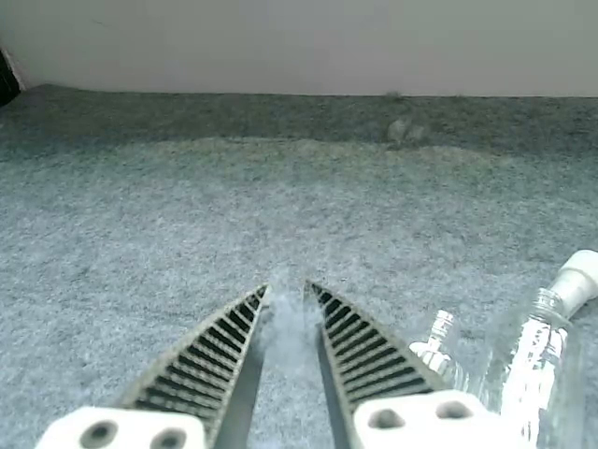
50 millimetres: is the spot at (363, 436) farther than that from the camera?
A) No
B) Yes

B) Yes

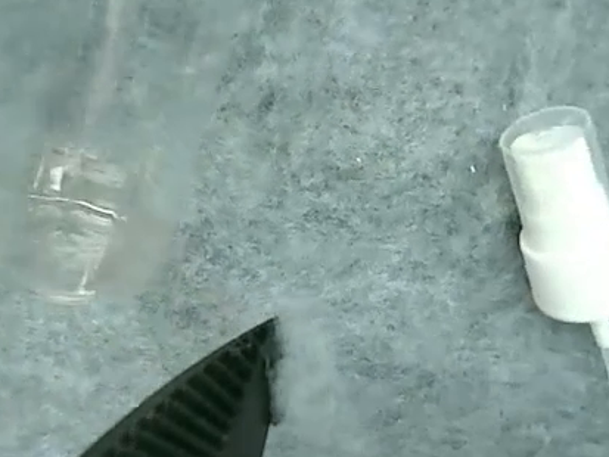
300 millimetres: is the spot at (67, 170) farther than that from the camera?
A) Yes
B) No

B) No

